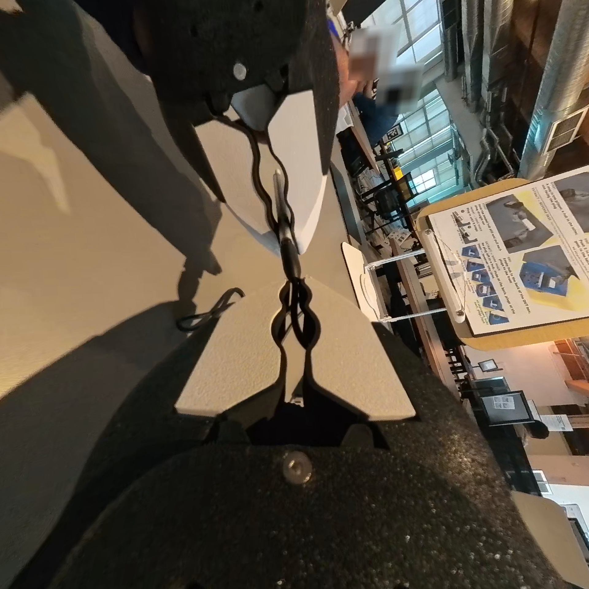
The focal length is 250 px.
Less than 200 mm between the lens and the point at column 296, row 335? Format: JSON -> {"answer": true}
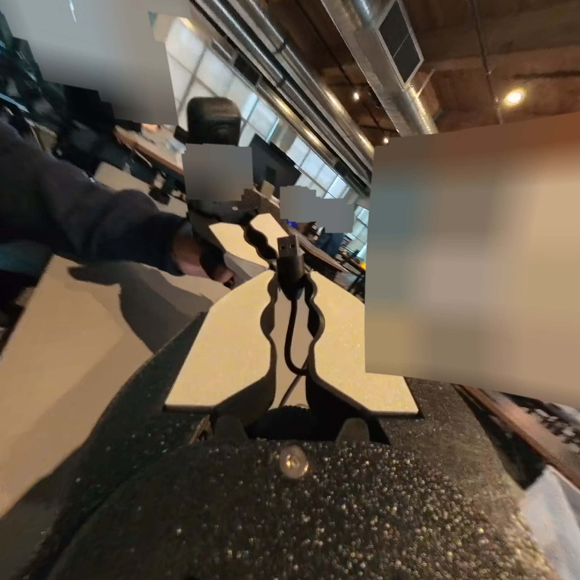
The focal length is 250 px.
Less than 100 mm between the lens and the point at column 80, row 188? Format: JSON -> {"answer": false}
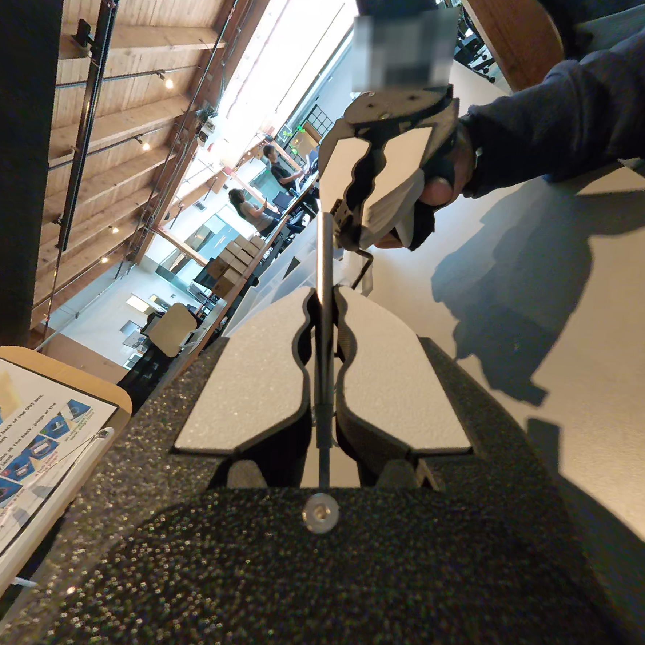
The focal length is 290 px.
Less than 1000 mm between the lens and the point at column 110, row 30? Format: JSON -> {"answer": false}
